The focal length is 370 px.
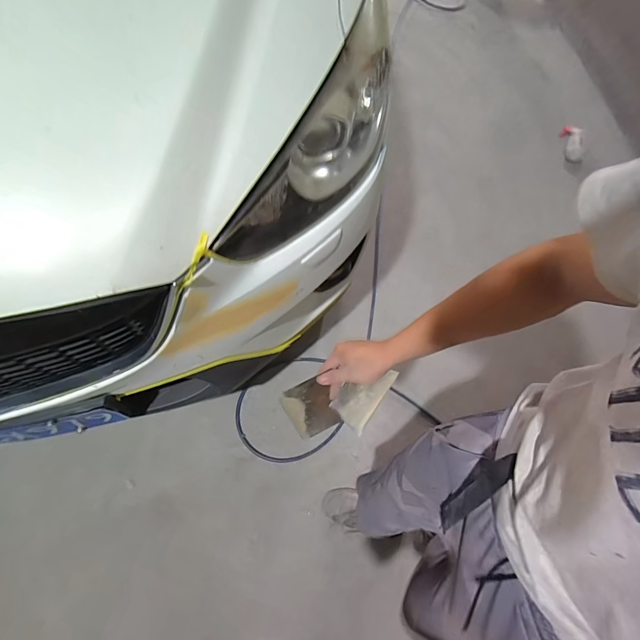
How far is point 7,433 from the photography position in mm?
776

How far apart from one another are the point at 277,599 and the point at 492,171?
77.53 inches

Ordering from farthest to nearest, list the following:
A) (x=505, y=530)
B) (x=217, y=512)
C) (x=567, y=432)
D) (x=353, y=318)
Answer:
(x=353, y=318), (x=217, y=512), (x=505, y=530), (x=567, y=432)

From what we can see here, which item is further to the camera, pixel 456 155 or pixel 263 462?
pixel 456 155

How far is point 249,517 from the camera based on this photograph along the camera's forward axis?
1.168m

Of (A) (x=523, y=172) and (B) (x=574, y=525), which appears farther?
(A) (x=523, y=172)

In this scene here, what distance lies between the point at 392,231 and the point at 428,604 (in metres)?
1.499

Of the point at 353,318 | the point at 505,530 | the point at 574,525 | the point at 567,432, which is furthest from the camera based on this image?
the point at 353,318

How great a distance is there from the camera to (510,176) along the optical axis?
1.848 metres

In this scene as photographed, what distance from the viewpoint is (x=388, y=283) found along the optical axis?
5.179 feet

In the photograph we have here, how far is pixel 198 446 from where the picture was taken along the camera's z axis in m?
1.201

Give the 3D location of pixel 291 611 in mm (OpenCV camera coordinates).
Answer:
(-84, 856, 1084)

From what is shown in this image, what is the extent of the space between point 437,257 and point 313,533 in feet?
3.766

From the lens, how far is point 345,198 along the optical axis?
0.692 metres

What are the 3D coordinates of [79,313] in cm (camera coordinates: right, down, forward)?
(-33.8, -0.9, 51.9)

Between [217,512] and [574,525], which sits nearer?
[574,525]

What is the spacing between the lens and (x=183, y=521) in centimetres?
116.2

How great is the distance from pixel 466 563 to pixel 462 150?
71.34 inches

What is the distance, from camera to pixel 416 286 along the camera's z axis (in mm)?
1574

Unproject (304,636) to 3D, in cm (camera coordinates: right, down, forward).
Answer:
(-4.4, 91.0, 106.2)

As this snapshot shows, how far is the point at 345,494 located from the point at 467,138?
1.702 meters

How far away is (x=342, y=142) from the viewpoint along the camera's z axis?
2.205ft

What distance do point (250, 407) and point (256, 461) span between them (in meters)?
0.179
